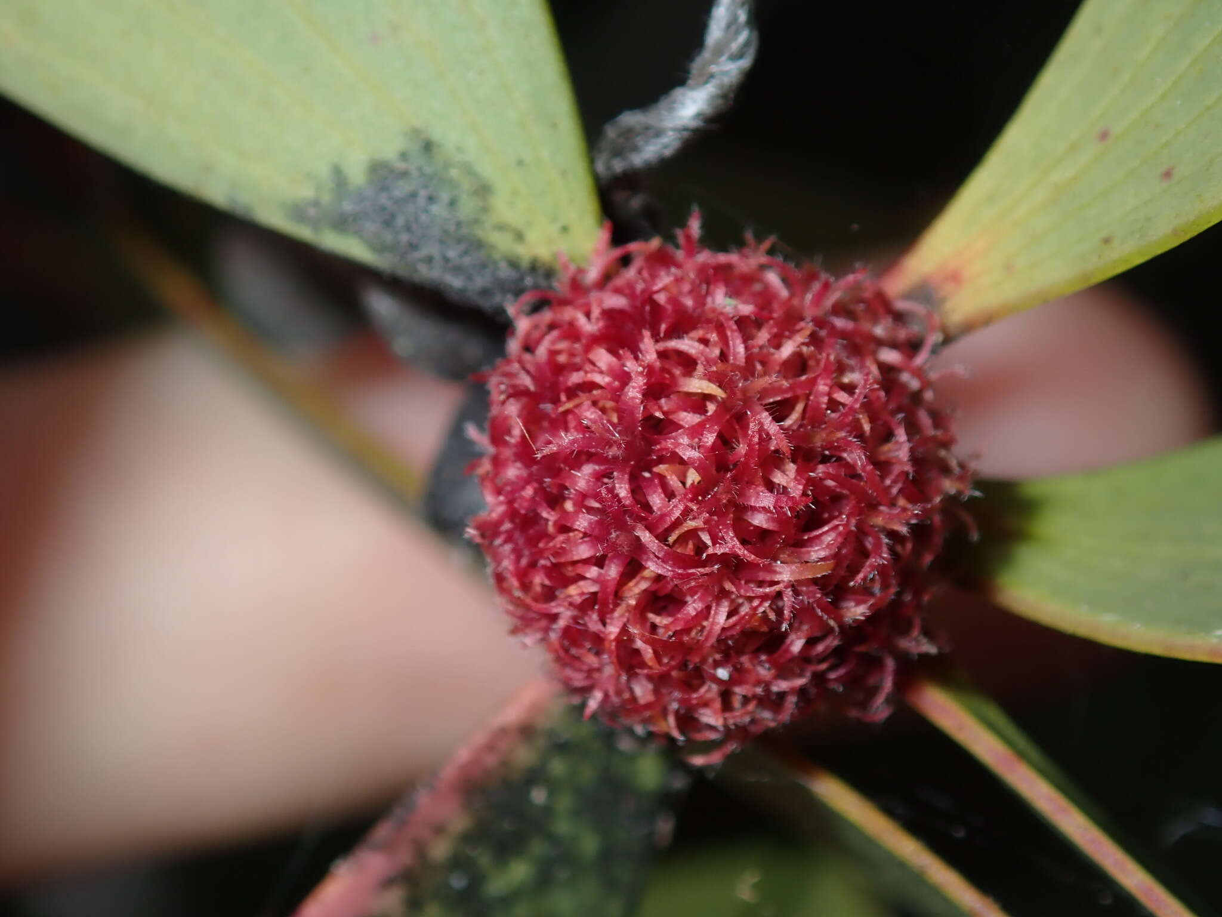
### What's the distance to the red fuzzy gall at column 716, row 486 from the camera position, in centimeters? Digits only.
3.7

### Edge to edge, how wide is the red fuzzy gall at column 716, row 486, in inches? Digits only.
0.6

